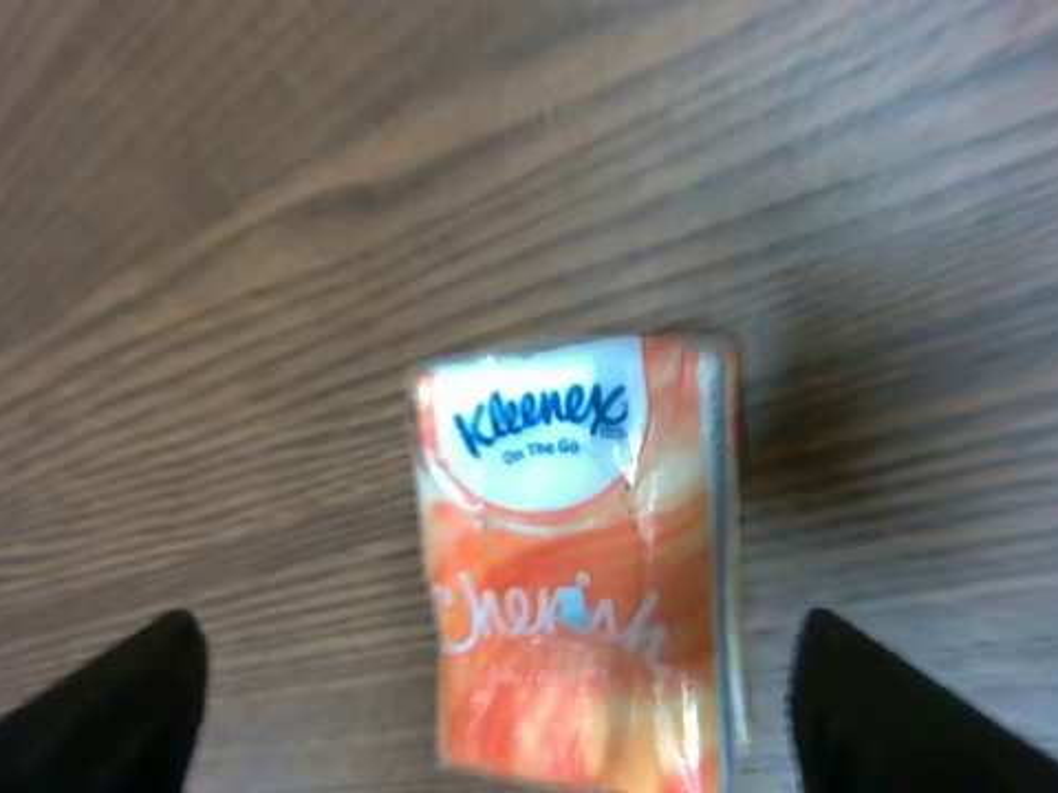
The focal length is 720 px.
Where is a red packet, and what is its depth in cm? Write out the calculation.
Location: (578, 430)
Endpoints: (426, 569), (735, 562)
Size in the image = sqrt((735 - 426)**2 + (569 - 562)**2) = 309 px
Real size ~ 5.0 cm
Distance = focal length * real size / size in the image = 720 * 5.0 / 309 = 11.7 cm
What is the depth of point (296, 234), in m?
0.158
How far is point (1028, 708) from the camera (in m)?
0.112
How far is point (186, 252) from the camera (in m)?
0.172
